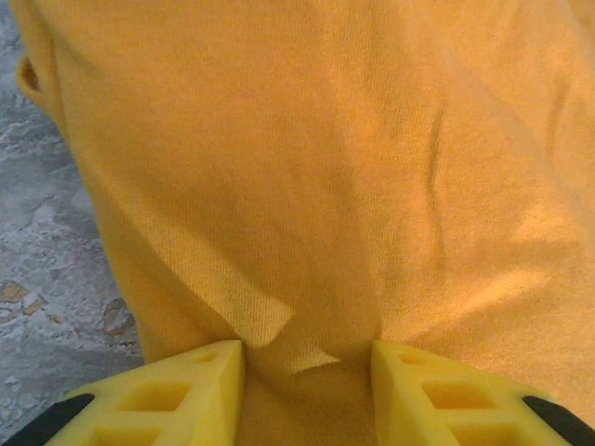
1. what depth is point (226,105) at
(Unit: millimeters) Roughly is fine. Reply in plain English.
In this image, the depth of point (226,105) is roughly 89 mm.
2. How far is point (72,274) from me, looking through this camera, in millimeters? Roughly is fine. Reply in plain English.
Looking through the camera, point (72,274) is about 87 mm away.
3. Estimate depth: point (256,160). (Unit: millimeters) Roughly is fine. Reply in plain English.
The estimated depth of point (256,160) from the camera is 90 mm.
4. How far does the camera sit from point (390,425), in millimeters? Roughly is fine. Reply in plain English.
The camera sees point (390,425) at a depth of 75 mm.
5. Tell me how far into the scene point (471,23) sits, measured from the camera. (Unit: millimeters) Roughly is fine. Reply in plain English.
Seen from the camera, point (471,23) lies at a depth of 113 mm.
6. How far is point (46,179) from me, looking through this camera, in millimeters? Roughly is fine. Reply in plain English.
The depth of point (46,179) is 86 mm.
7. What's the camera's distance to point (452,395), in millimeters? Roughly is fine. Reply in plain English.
In camera coordinates, point (452,395) has a depth of 71 mm.
